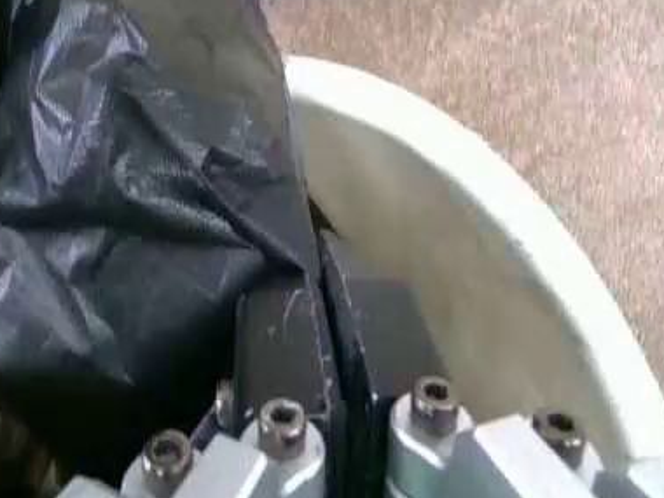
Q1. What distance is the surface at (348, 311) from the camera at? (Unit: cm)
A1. 11.3

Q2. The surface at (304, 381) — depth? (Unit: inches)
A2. 3.9

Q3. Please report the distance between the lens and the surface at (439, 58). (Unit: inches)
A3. 20.2

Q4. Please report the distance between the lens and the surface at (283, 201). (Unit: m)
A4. 0.124

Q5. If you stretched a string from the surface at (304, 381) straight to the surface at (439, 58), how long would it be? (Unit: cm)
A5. 44.9

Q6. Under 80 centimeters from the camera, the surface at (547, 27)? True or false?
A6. true

